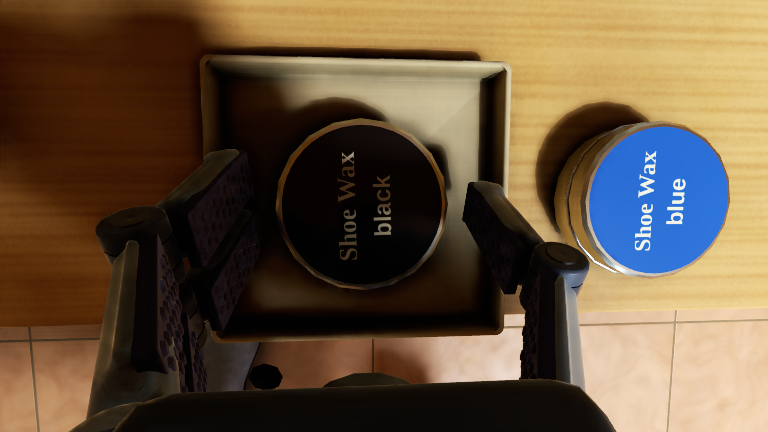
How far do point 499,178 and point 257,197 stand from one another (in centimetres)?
11.4

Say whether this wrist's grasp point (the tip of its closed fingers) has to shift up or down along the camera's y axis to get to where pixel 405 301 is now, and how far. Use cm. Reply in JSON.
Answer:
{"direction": "down", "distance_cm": 4.3}

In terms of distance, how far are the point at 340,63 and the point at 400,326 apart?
0.402 feet

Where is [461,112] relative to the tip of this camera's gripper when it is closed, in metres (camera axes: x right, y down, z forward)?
(0.046, -0.050, 0.034)

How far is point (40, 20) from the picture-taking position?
0.153 meters

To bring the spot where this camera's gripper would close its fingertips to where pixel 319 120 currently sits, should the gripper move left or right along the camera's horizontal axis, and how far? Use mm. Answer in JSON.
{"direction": "left", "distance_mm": 22}

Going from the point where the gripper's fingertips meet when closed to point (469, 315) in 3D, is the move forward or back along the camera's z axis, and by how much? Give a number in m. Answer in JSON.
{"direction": "forward", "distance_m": 0.042}

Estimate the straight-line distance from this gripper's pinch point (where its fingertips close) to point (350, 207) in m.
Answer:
0.011

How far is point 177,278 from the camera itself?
0.298 feet

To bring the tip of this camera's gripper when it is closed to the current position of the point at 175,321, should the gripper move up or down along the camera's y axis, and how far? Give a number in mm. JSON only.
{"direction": "down", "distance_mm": 21}

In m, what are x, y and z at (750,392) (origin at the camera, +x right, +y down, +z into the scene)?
(0.753, 0.362, 0.703)

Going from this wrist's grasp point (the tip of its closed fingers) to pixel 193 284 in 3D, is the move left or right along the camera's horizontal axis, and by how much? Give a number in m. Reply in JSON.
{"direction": "left", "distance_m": 0.050}

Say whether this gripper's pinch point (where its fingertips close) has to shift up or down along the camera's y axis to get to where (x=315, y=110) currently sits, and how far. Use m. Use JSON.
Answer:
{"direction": "up", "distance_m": 0.050}

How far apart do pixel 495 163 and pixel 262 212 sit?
114 mm

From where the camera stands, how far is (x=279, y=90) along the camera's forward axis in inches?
6.28

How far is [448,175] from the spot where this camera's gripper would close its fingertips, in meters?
0.057

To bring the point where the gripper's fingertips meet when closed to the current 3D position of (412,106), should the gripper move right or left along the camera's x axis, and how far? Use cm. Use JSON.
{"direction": "right", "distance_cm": 2.2}

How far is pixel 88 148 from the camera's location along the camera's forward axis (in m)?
0.159

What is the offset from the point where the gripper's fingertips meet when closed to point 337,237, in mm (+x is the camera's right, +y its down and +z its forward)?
(-11, 9, 9)

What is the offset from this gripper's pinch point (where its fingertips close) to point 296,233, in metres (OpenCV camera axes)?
(-0.028, 0.007, 0.008)
